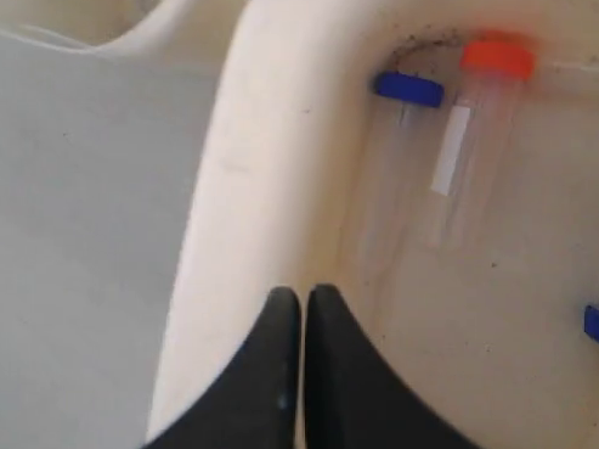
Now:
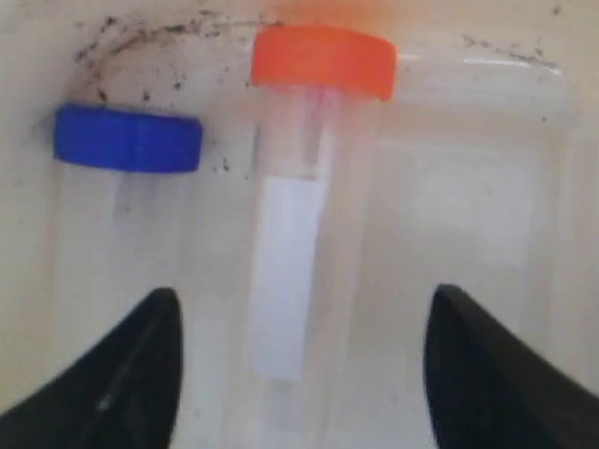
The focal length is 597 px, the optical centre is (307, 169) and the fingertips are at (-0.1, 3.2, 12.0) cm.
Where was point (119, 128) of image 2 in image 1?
[408, 82]
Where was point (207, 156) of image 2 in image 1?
[443, 103]
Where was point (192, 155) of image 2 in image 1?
[437, 100]
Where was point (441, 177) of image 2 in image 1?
[568, 127]
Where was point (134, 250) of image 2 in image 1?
[406, 139]
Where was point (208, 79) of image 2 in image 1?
[449, 67]
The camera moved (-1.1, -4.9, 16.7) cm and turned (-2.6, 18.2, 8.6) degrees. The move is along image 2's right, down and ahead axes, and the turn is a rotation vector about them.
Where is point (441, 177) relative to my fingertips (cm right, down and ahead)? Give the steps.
Same point in image 1: (568, 127)
Lens distortion: small
Without the rotation = (568, 127) rotated by (2.6, -18.2, -8.6) degrees = (355, 82)
Parallax in y = 82 - 177 = -95 px
Pixels from centre = 82 - 169 = -87 px
Depth = (focal length * move down - pixels from centre * move ahead) / parallax = (597 * (-4.9) - (-87) * 16.7) / (-95) = (-2925.3 - (-1452.9)) / (-95) = -1472.4 / (-95) = 15.5 cm
Right of the camera = (x - centre x) * depth / focal length = (441 - 307) * 15.5 / 597 = 3.5 cm
Down from the camera = (y - centre y) * depth / focal length = (177 - 169) * 15.5 / 597 = 0.2 cm
From the fingertips = (right, down, depth) - fingertips = (3.5, 0.2, 15.5) - (-0.1, 3.2, 12.0) = (3.6, -3.0, 3.5) cm
Is that point where the fingertips would close? no
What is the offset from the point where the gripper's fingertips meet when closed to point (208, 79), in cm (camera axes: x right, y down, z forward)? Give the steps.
Same point in image 1: (449, 67)
Lens distortion: small
Without the rotation = (449, 67) rotated by (2.6, -18.2, -8.6) degrees = (239, 35)
Parallax in y = 35 - 79 = -44 px
Pixels from centre = 35 - 169 = -134 px
Depth = (focal length * move down - pixels from centre * move ahead) / parallax = (597 * (-4.9) - (-134) * 16.7) / (-44) = (-2925.3 - (-2237.8)) / (-44) = -687.5 / (-44) = 15.6 cm
Right of the camera = (x - centre x) * depth / focal length = (208 - 307) * 15.6 / 597 = -2.6 cm
Down from the camera = (y - centre y) * depth / focal length = (79 - 169) * 15.6 / 597 = -2.4 cm
From the fingertips = (right, down, depth) - fingertips = (-2.6, -2.4, 15.6) - (-0.1, 3.2, 12.0) = (-2.5, -5.6, 3.6) cm
Is that point where the fingertips would close? no
